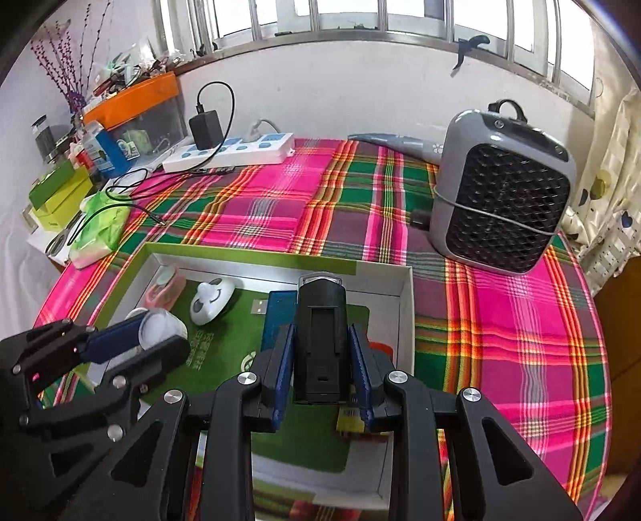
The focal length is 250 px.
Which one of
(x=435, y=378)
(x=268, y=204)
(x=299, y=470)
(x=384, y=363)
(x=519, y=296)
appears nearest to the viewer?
(x=384, y=363)

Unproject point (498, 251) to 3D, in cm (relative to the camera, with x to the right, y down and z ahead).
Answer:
(14.5, -1.4, 16.0)

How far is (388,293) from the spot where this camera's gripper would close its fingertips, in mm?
73

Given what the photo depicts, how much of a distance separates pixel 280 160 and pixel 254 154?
4.2 cm

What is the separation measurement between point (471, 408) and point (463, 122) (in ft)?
0.54

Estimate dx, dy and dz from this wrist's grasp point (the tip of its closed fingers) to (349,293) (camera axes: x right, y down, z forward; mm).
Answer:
(22, -19, 56)

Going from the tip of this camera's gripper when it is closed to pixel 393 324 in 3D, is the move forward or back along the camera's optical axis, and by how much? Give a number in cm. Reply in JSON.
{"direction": "forward", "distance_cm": 3.7}

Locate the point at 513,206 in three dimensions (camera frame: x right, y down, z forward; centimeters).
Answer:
(13.9, -4.5, 13.2)

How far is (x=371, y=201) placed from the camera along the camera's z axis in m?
0.27

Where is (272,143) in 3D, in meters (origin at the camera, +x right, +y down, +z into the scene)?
(-0.072, -0.194, 0.340)

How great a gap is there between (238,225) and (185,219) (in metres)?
0.08

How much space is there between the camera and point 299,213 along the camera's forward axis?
0.25m

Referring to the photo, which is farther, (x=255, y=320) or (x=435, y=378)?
(x=255, y=320)

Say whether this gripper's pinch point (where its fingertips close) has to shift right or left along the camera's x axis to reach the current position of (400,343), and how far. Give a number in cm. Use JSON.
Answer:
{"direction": "right", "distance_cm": 5.3}

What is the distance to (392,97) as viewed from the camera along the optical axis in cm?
40.6

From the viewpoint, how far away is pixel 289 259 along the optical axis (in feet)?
0.57

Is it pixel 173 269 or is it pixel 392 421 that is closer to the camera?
pixel 392 421

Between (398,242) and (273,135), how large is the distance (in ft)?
0.95

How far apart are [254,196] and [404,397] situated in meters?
0.27

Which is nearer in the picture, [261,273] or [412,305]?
[412,305]

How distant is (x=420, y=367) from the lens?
0.479 ft

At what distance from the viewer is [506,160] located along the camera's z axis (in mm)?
115

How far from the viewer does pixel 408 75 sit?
357 mm

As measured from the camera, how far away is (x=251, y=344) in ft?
0.54

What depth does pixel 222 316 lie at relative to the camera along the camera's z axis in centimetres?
18.0

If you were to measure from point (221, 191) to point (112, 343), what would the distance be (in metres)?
0.25

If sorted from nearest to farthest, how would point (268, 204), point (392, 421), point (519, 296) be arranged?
point (392, 421), point (519, 296), point (268, 204)
